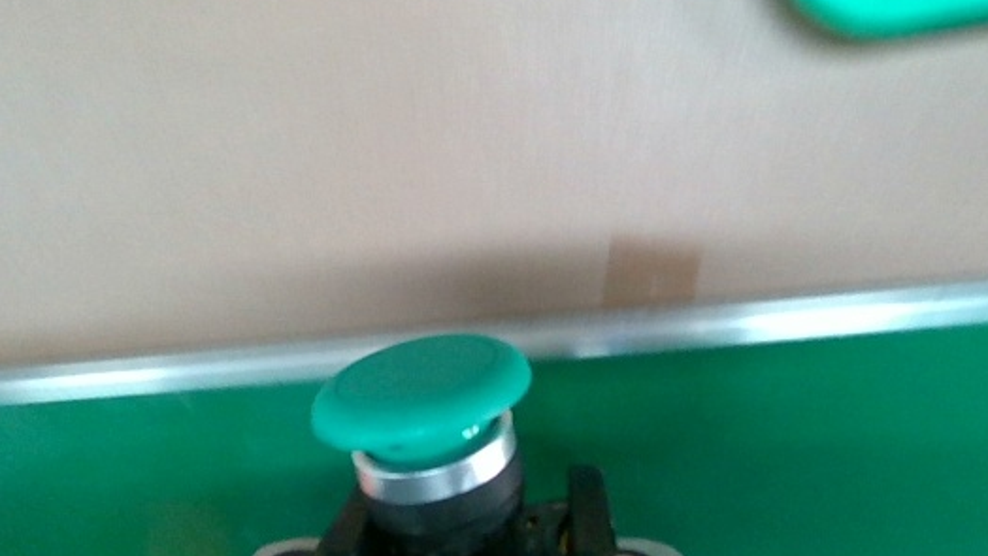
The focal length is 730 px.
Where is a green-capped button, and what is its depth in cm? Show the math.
Position in the image: (411, 404)
Endpoints: (320, 437), (529, 367)
Span in pixels = sqrt((529 - 320)^2 + (437 - 367)^2) = 220 px
True span: about 3.9 cm
Distance from the camera = focal length * true span / span in pixels = 730 * 3.9 / 220 = 12.9 cm
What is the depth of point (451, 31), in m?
0.235
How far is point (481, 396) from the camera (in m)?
0.127
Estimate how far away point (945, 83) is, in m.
0.218
